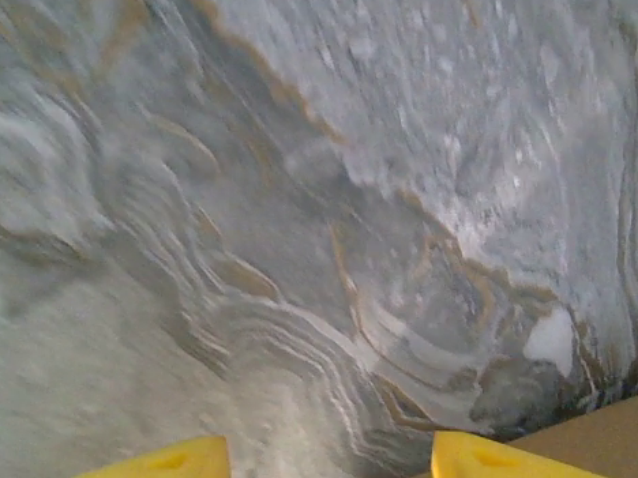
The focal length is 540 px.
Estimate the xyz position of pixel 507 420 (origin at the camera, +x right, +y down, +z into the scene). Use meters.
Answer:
(0.052, 0.050, 0.145)

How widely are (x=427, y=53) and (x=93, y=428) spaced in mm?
107

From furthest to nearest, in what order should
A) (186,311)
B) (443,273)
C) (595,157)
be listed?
(595,157) > (443,273) > (186,311)

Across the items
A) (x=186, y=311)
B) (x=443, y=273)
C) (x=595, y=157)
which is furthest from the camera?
(x=595, y=157)

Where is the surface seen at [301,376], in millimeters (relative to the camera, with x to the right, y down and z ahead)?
(-4, 30, 116)

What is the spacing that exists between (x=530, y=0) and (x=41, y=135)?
0.394 feet

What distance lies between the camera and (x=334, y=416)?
12.0 cm

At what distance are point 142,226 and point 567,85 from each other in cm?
11.8

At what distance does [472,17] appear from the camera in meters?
0.13

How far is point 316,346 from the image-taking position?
0.384 ft

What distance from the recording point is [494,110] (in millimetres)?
135

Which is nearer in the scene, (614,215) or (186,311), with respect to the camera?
(186,311)

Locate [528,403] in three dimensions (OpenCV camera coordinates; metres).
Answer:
(0.059, 0.046, 0.148)

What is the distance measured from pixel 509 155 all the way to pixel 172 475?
110 millimetres

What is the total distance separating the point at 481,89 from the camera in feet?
0.44

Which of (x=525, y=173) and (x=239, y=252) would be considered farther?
(x=525, y=173)

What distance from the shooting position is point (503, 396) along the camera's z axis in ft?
0.47

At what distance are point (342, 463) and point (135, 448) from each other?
4.8cm

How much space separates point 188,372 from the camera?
0.344ft

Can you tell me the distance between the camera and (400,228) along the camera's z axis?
0.12m

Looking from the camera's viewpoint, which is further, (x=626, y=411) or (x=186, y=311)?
(x=626, y=411)

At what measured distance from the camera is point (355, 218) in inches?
4.70
